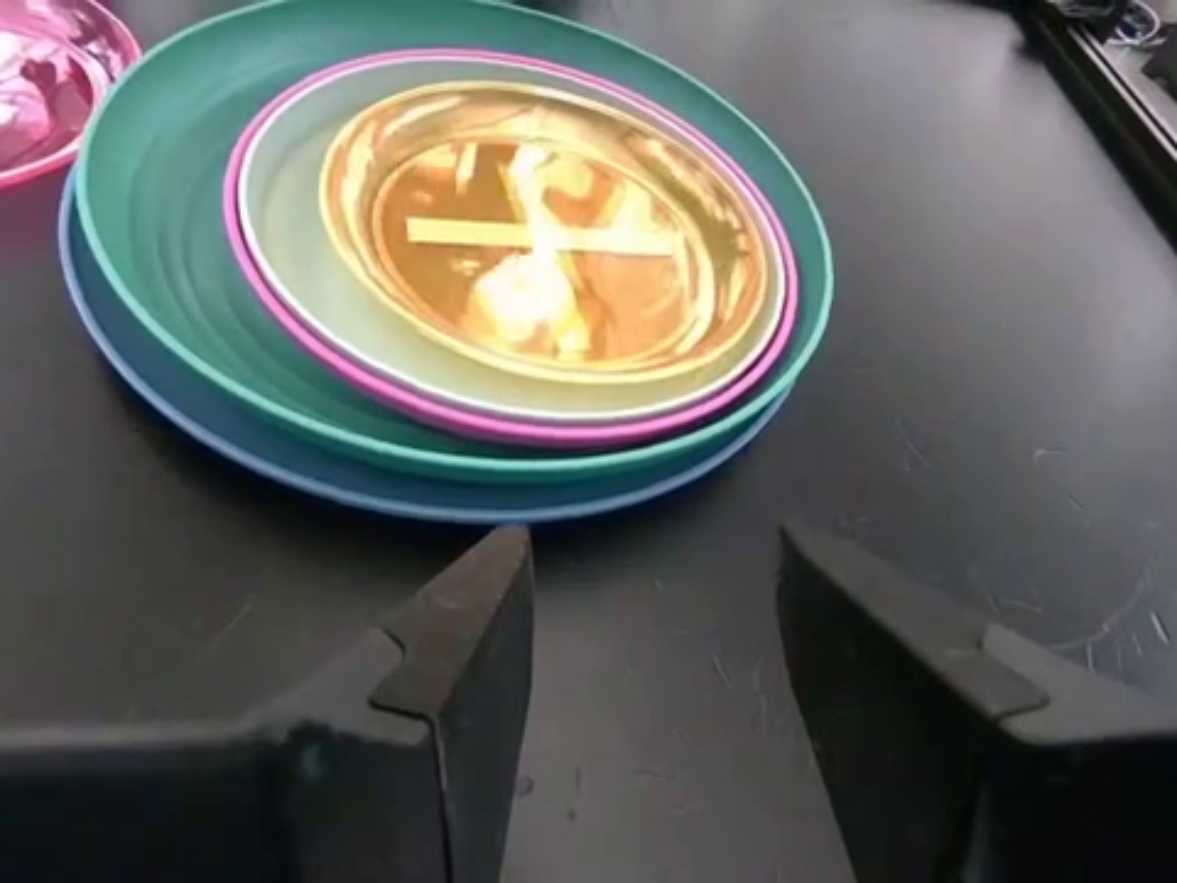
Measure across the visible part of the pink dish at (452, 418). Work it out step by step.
True size ≈ 17.9 cm
Edge pixels: (231, 156), (785, 341)
Size in the image = √((785 - 231)² + (341 - 156)²) = 584 px
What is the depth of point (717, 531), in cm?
24.8
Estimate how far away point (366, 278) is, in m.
0.23
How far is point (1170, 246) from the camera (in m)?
0.43
